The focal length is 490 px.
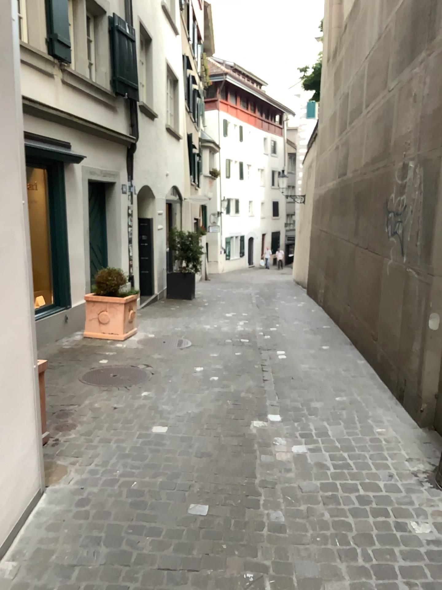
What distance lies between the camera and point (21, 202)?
2314mm

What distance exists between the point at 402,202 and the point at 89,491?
3327mm

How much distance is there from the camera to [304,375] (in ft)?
16.1

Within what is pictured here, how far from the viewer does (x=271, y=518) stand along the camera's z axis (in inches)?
99.8

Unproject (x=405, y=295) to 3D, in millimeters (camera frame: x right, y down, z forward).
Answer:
(1534, 15, 4141)

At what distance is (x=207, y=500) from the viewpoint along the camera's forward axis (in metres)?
2.68

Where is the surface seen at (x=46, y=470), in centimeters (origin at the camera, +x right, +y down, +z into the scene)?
(-97, 97, 272)

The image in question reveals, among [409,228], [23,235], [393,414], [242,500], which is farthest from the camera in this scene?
[409,228]

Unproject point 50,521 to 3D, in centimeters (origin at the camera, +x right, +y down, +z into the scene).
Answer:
(-85, 112, 244)

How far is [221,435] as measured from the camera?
3.51 metres

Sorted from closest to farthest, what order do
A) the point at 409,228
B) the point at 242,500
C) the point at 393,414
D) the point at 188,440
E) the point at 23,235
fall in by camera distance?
1. the point at 23,235
2. the point at 242,500
3. the point at 188,440
4. the point at 393,414
5. the point at 409,228

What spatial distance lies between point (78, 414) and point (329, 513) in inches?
80.6

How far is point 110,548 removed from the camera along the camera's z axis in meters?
2.24

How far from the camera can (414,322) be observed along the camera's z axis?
3887 mm

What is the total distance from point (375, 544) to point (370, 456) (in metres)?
0.89

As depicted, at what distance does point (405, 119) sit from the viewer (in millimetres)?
4242

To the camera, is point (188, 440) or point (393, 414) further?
point (393, 414)

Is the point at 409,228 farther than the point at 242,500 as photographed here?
Yes

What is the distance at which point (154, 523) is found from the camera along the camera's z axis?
2.45 m

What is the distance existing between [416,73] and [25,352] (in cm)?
360

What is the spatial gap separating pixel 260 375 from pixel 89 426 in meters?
1.89

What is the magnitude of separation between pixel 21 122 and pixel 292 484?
239 centimetres
